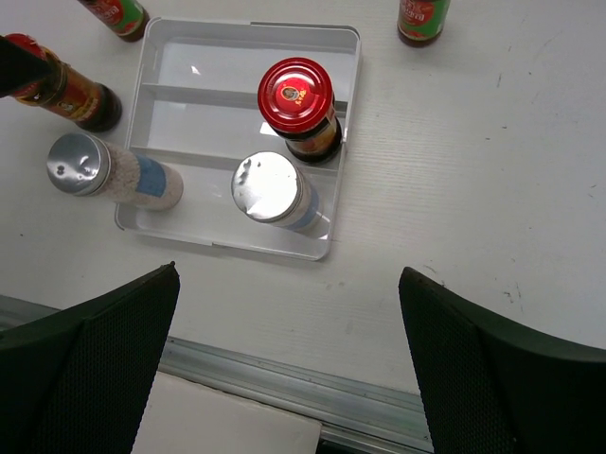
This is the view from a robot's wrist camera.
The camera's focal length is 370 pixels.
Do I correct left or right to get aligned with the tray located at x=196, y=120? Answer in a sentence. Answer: Relative to the gripper, the tray located at x=196, y=120 is on the left.
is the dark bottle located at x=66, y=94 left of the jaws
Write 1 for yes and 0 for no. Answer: 1
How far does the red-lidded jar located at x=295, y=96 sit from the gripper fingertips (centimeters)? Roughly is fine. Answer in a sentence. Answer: Right now, the red-lidded jar located at x=295, y=96 is 21 cm from the gripper tips.
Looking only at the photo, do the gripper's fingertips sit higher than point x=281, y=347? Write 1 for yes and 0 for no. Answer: 1.
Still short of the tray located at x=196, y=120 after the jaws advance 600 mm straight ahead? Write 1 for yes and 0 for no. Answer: 0
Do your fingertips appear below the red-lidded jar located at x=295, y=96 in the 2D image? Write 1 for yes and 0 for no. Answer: 1.
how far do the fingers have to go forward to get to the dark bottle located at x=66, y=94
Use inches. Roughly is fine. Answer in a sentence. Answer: Projected onto the approach axis, the distance from the fingertips to the dark bottle located at x=66, y=94 comes to 12 in.
